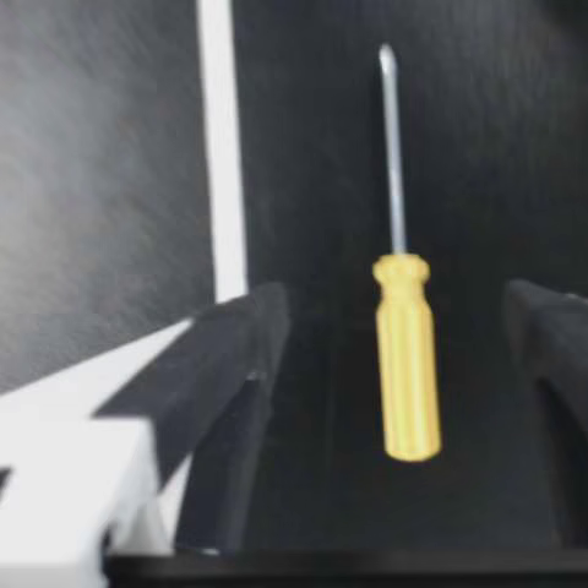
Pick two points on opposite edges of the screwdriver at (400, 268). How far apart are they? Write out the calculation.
Actual size ≈ 14.5 cm
Edge pixels: (385, 45), (414, 461)
Size in pixels = √((414 − 385)² + (461 − 45)²) = 417 px
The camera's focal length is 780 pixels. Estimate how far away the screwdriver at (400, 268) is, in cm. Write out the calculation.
Distance from the camera = focal length × actual size ÷ size in pixels = 780 × 14.5 ÷ 417 = 27.1 cm
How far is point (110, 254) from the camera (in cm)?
26.8
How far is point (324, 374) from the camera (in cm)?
27.3
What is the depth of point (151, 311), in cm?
26.9
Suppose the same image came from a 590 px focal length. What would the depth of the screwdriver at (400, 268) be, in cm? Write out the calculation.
Distance from the camera = focal length × actual size ÷ size in pixels = 590 × 14.5 ÷ 417 = 20.5 cm
